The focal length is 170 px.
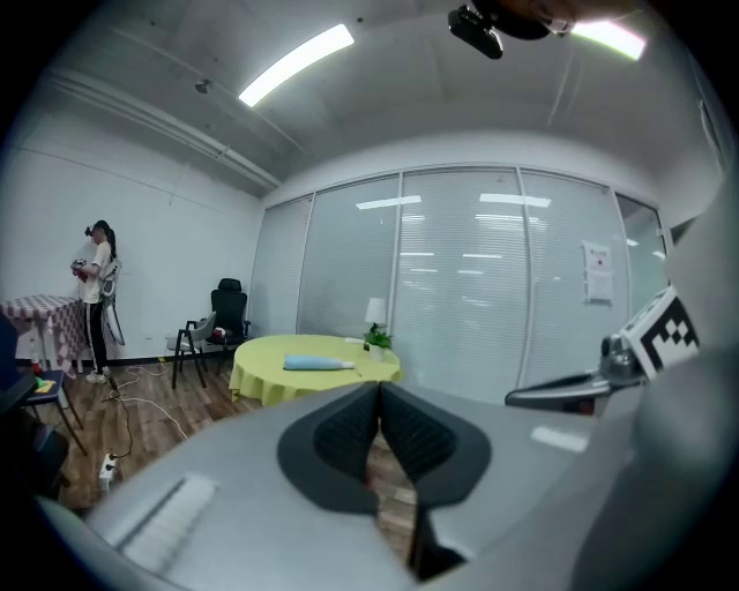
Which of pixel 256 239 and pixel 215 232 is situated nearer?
pixel 215 232

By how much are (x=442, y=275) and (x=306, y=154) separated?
8.838ft

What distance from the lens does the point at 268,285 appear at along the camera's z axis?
7.054ft

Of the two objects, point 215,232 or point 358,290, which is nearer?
point 358,290

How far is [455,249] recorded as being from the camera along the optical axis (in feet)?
4.28

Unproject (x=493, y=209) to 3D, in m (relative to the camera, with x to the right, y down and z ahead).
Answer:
(1.009, -0.712, 1.195)

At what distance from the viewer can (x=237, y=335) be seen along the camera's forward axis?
1.99 m

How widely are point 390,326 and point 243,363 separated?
1.09 metres

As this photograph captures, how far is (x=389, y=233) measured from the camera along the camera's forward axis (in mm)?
1535

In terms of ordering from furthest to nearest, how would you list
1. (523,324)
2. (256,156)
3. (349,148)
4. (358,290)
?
(256,156)
(349,148)
(358,290)
(523,324)

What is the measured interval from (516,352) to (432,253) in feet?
3.37

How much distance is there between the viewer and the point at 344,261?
5.566 ft

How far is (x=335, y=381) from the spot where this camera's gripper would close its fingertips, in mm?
653

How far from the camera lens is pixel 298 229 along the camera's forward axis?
6.620ft

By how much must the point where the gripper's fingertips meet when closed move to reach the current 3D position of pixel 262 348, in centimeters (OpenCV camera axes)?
(-67.0, 26.9, 81.7)

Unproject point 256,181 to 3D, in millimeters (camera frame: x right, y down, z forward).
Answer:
(-1771, -1739, 2108)

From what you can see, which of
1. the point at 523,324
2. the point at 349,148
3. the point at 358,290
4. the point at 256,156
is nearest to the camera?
the point at 523,324

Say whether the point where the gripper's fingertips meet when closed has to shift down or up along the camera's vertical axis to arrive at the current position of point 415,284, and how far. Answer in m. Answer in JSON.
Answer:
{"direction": "up", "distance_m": 0.138}

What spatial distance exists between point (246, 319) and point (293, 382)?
2354 millimetres

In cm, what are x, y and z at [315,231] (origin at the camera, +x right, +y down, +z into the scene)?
(-65.3, -73.4, 189.5)

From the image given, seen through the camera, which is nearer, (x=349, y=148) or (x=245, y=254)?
(x=349, y=148)

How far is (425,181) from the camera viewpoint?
4.739 ft

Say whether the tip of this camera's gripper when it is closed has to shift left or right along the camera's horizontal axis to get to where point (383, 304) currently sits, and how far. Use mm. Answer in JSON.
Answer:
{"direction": "right", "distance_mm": 76}

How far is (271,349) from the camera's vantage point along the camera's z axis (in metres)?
0.93

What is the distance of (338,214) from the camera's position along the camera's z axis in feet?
5.87

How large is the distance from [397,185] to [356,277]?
3.315 feet

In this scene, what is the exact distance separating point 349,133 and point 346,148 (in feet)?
1.06
